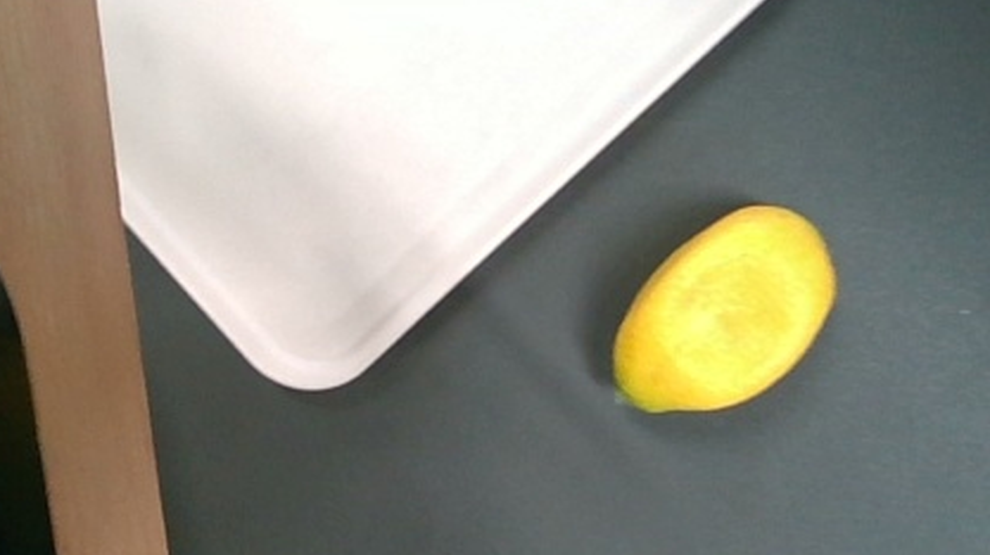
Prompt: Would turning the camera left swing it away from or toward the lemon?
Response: away from

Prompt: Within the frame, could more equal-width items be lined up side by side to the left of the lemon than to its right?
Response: yes

